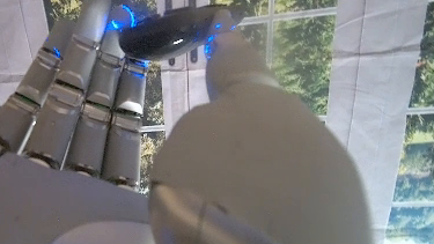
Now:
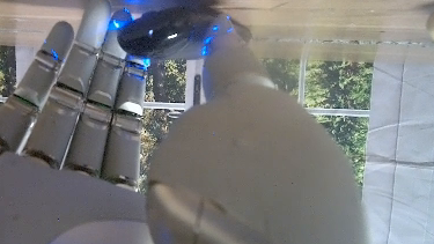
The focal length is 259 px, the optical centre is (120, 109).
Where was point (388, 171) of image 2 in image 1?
[352, 65]
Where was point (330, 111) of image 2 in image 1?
[299, 14]
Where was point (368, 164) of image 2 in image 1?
[335, 61]
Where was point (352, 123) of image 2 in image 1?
[320, 22]
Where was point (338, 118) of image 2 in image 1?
[307, 20]
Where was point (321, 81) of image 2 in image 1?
out of view
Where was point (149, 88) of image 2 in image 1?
hidden
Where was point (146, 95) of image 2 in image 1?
hidden
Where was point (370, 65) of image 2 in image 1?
out of view
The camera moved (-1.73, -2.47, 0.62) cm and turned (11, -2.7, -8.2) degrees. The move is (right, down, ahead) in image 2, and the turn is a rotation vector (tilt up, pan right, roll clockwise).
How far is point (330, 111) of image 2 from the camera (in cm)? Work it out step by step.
Match in image 1: (299, 14)
Lens distortion: small, but non-square pixels can throw off triangulation
Depth ~ 49.2 cm
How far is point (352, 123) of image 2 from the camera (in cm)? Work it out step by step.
Match in image 1: (320, 22)
Lens distortion: small, but non-square pixels can throw off triangulation
Depth ~ 48.7 cm
